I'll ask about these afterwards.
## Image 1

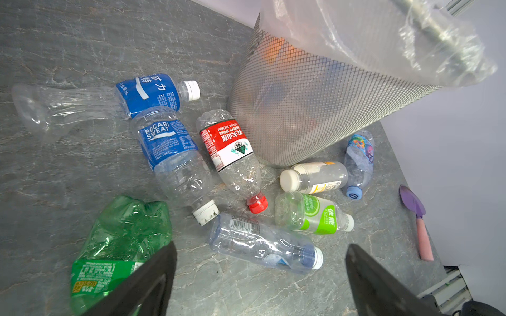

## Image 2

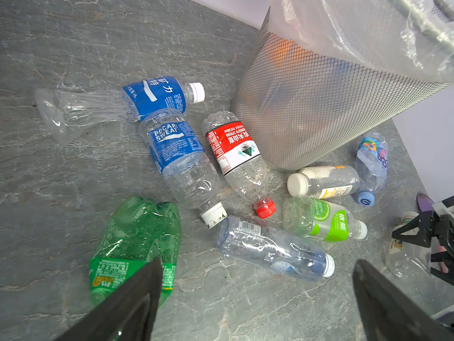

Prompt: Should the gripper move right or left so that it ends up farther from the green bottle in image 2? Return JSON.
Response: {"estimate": "right"}

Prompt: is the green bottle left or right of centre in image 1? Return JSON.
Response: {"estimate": "left"}

